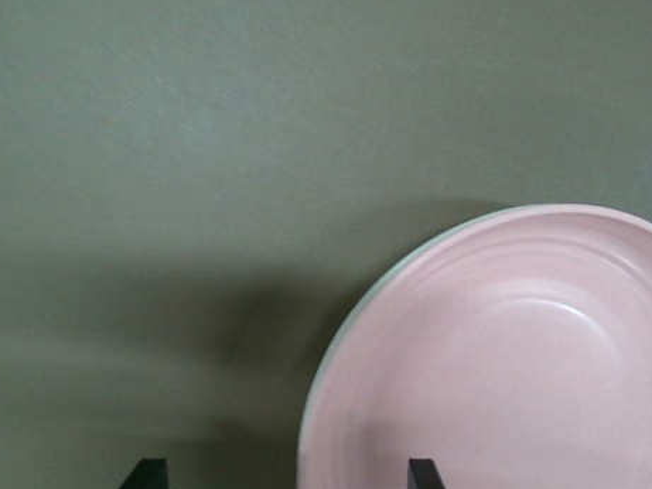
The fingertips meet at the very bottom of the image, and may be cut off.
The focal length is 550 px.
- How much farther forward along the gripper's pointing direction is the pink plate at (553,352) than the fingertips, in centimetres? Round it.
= 7
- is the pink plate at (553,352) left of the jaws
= No
